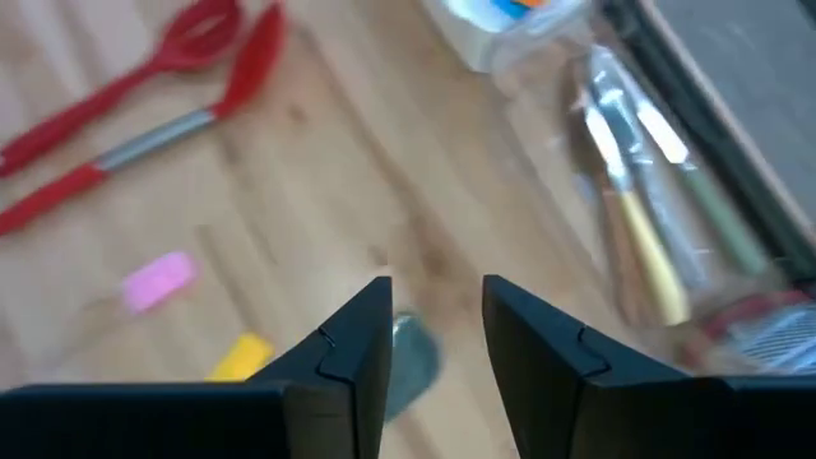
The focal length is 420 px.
<question>How far in the gripper's pointing direction does the grey spatula located at x=415, y=355 lie beyond the fingertips?
Options: 7 inches | 14 inches</question>
<answer>7 inches</answer>
<question>How do I reposition the tool tip sideways and up or down so it's aimed at the grey spatula located at x=415, y=355?
Options: 0 inches to the left, 6 inches up | 0 inches to the left, 6 inches down</question>
<answer>0 inches to the left, 6 inches down</answer>
